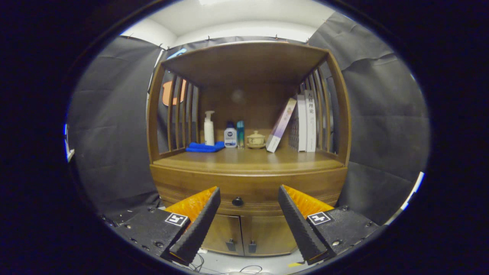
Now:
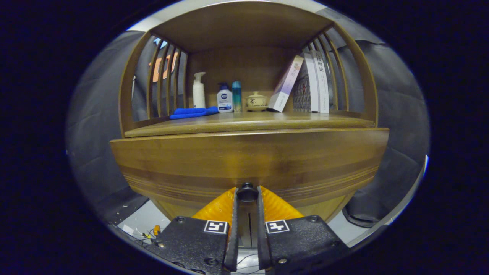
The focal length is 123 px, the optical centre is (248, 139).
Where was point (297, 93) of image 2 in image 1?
[291, 132]
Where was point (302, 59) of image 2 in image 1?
[295, 101]
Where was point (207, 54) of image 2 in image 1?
[216, 91]
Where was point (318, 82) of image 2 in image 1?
[307, 124]
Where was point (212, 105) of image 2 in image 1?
[220, 140]
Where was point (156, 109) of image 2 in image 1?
[174, 140]
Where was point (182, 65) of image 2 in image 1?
[195, 99]
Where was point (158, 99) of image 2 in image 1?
[176, 135]
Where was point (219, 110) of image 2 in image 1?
[226, 145]
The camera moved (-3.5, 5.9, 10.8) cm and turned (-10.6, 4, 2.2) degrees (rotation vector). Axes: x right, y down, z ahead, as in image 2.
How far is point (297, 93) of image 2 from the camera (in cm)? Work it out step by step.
Same point in image 1: (291, 132)
Lens distortion: too large to triangulate
Depth by eye ≈ 40.9 cm
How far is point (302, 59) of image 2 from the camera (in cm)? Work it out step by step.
Same point in image 1: (295, 101)
Lens distortion: too large to triangulate
Depth by eye ≈ 28.2 cm
